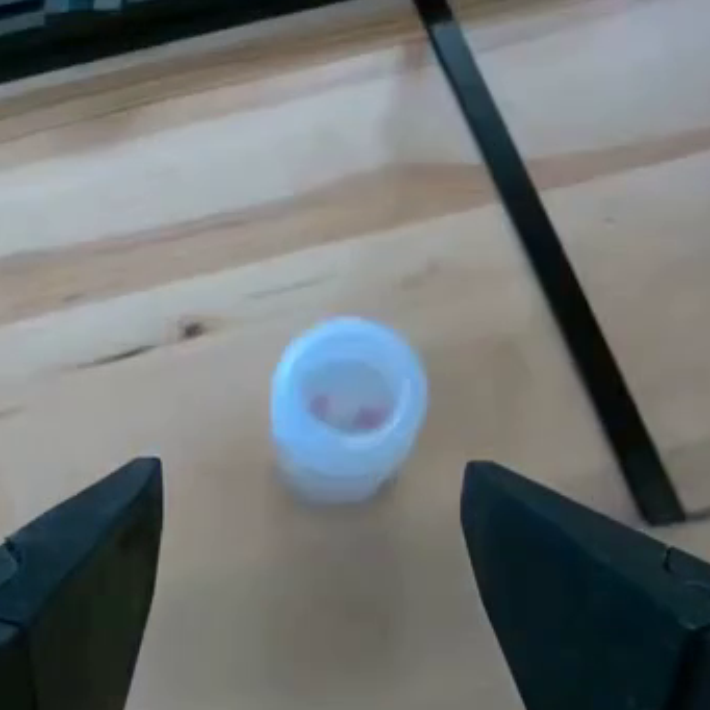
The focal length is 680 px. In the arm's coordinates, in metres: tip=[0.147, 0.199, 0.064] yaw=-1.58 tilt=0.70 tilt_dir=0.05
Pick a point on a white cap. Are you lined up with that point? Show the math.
White cap: pixel (346, 404)
Spot straight below the gripper: (316, 549)
Offset right in the image ≈ 0.007 m
Offset up in the image ≈ 0.030 m
Image right, in the arm's axes = (cos(yaw), sin(yaw)) = (cos(-1.58), sin(-1.58)) = (-0.009, -1.000)
Image up, in the arm's axes = (-sin(yaw), cos(yaw)) = (1.000, -0.009)
Move = offset right × image right + offset up × image up = 0.007 × (-0.009, -1.000) + 0.030 × (1.000, -0.009) = (0.030, -0.007) m
New position = tip + move = (0.147, 0.199) + (0.030, -0.007) = (0.177, 0.192) m
Length of the move = √(0.030² + (-0.007)²) = 0.031 m
Lined up (within 0.02 m)? 0.031 ≥ 0.02, so no
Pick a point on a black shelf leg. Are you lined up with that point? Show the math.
Black shelf leg: pixel (552, 267)
Spot straight below the gripper: (316, 549)
Offset right in the image ≈ 0.076 m
Offset up in the image ≈ 0.086 m
Image right, in the arm's axes = (cos(yaw), sin(yaw)) = (cos(-1.58), sin(-1.58)) = (-0.009, -1.000)
Image up, in the arm's axes = (-sin(yaw), cos(yaw)) = (1.000, -0.009)
Move = offset right × image right + offset up × image up = 0.076 × (-0.009, -1.000) + 0.086 × (1.000, -0.009) = (0.085, -0.077) m
New position = tip + move = (0.147, 0.199) + (0.085, -0.077) = (0.232, 0.122) m
Length of the move = √(0.085² + (-0.077)²) = 0.115 m
Lined up (within 0.02 m)? 0.115 ≥ 0.02, so no
